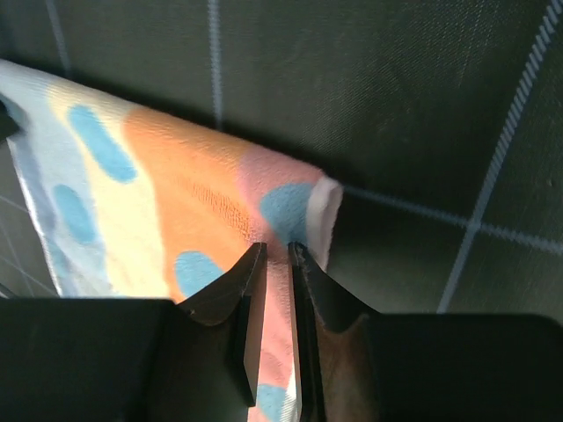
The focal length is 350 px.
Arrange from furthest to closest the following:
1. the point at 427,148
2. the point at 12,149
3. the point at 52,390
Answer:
the point at 12,149 → the point at 427,148 → the point at 52,390

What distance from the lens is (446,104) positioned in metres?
0.101

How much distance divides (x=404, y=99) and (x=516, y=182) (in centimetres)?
4.1

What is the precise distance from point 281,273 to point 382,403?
0.377 ft

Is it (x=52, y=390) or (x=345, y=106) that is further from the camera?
(x=345, y=106)

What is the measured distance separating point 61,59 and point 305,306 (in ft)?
0.662

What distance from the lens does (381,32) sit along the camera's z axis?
10.2 cm

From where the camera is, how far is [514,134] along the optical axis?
0.095 meters

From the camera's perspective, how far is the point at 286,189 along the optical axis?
127 mm

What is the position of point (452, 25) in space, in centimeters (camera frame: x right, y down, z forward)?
(4.6, -5.0, 9.2)

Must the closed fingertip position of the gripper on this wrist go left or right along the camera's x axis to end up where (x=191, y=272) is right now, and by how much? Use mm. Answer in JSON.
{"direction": "left", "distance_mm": 49}

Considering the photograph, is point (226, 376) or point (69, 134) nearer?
point (226, 376)

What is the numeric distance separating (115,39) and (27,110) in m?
0.089

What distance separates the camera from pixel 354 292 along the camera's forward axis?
0.150 m

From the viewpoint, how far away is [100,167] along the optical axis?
19.6 cm

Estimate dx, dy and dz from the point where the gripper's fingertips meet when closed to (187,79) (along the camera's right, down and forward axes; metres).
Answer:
(-0.039, -0.075, 0.001)

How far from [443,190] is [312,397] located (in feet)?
0.250

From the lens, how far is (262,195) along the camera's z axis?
13.2 centimetres

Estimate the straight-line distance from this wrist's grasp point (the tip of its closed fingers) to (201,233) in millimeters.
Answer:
45

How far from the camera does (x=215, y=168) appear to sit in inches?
5.52

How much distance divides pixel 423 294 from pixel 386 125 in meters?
0.067

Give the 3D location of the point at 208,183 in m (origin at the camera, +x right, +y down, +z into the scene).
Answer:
(-0.031, -0.012, 0.146)

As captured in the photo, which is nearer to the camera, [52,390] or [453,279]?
[52,390]

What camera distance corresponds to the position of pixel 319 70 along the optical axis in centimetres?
11.7

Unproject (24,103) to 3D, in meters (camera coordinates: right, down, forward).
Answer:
(-0.156, -0.065, 0.205)

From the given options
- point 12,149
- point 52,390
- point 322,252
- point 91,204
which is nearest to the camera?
point 52,390

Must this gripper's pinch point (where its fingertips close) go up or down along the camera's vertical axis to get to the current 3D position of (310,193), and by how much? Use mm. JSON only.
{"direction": "up", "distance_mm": 24}
